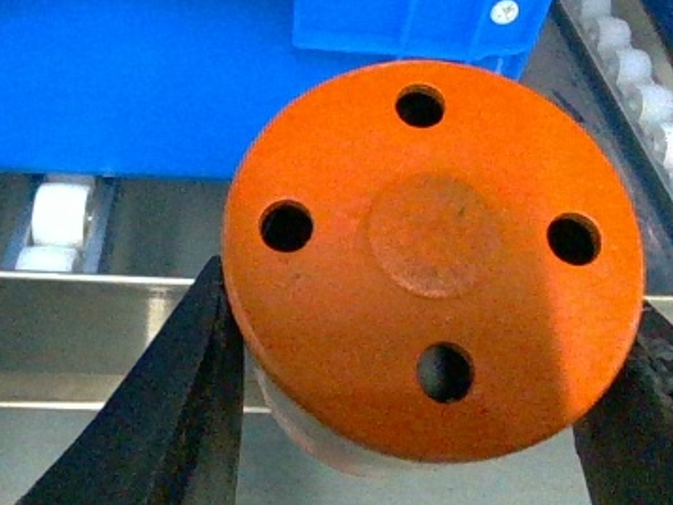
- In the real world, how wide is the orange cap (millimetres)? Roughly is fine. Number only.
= 41
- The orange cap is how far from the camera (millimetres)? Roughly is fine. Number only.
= 72
